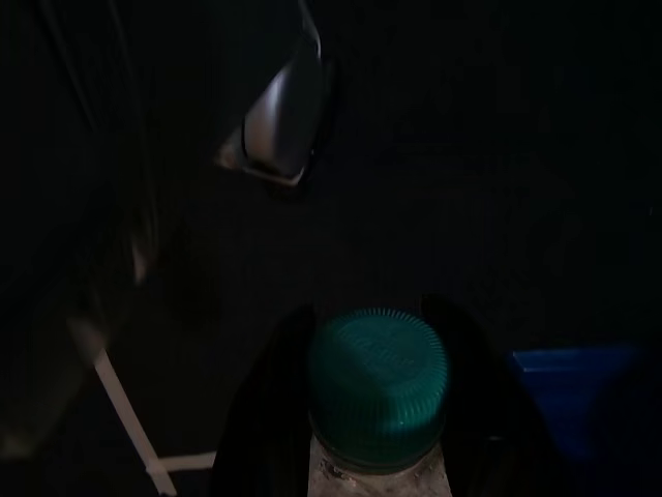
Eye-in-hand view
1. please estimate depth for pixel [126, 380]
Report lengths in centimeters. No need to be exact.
74 cm.
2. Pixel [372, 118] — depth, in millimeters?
554 mm.
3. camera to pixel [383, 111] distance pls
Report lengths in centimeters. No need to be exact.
55 cm.
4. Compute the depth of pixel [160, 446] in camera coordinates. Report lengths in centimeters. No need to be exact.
79 cm.
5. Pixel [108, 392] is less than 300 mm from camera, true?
No.
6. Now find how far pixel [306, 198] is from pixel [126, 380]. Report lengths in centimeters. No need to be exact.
48 cm.
